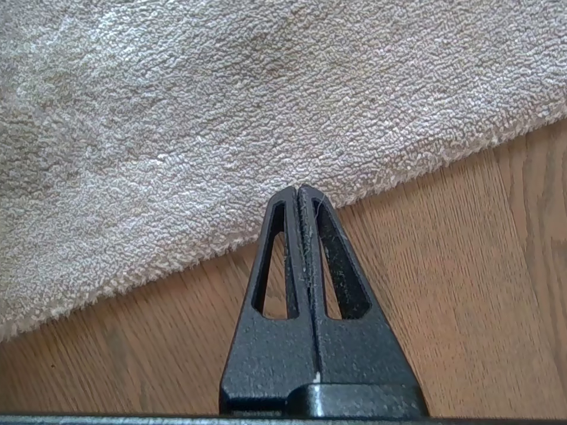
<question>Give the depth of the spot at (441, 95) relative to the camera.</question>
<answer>32 cm</answer>
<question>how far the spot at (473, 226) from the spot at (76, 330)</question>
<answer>37 cm</answer>
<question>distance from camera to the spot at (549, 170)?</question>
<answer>34 cm</answer>
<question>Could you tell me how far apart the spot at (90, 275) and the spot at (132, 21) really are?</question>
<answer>21 cm</answer>
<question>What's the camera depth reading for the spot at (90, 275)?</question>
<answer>33 cm</answer>
